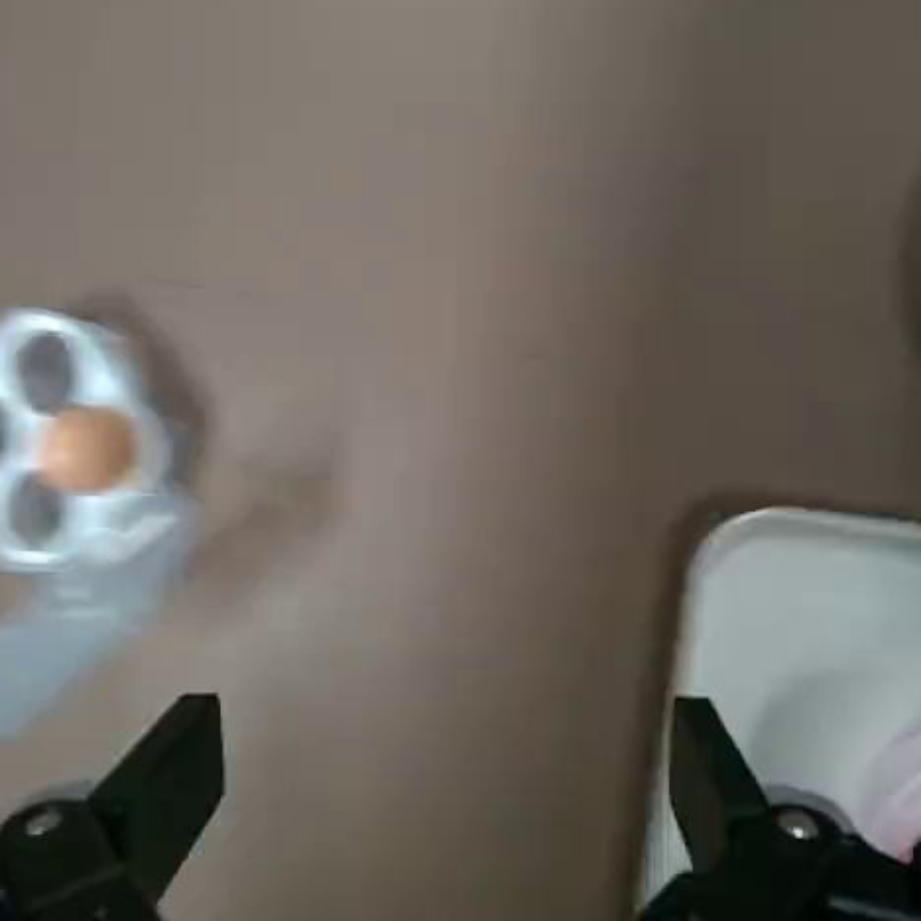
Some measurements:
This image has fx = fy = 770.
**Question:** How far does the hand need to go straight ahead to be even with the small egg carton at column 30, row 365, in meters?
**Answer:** roughly 0.22 meters

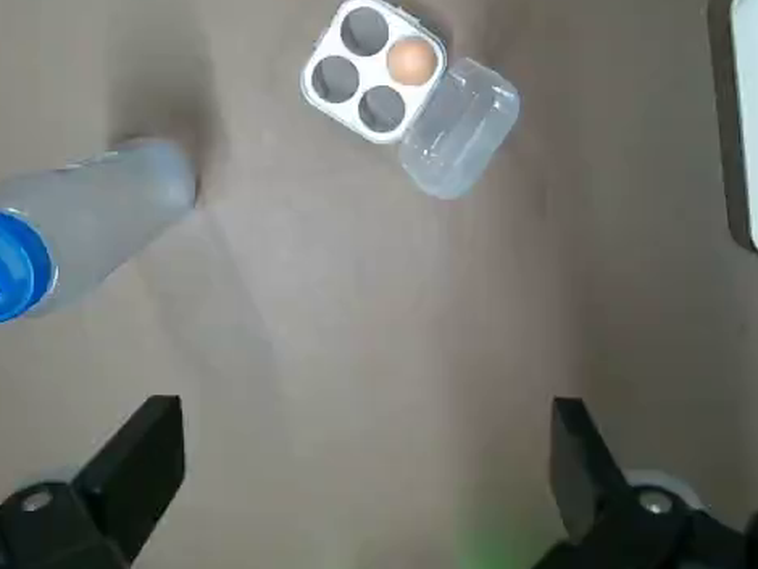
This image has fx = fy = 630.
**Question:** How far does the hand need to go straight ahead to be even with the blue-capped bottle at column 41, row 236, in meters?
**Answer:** roughly 0.20 meters

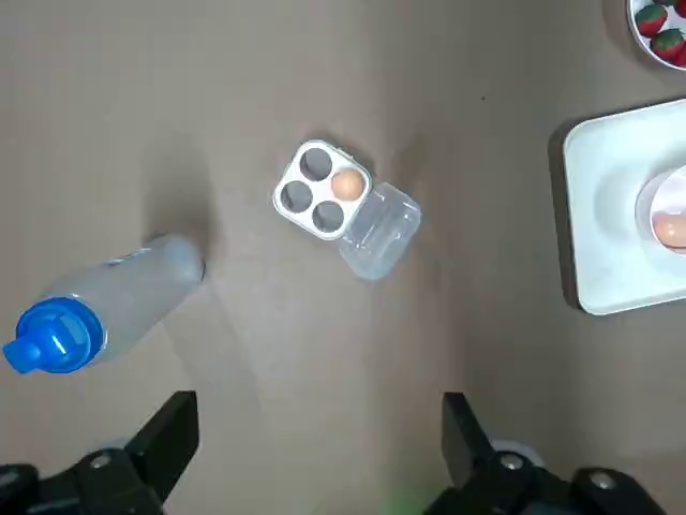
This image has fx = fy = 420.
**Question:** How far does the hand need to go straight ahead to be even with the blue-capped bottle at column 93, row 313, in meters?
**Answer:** roughly 0.18 meters

